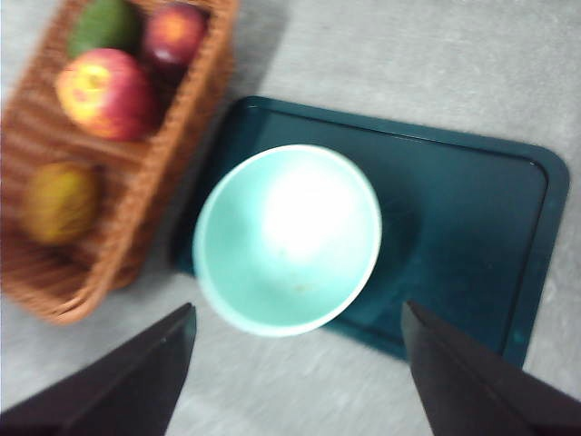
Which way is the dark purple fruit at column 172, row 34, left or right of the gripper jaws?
left
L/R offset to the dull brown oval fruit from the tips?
7 in to the left
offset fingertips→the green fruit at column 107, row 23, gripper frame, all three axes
6 in to the left / 4 in up / 11 in forward
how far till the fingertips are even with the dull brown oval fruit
8 in
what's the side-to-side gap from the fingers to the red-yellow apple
6 in to the left
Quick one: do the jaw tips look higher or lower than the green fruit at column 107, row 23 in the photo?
lower
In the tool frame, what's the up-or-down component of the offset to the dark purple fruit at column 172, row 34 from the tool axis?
3 in up
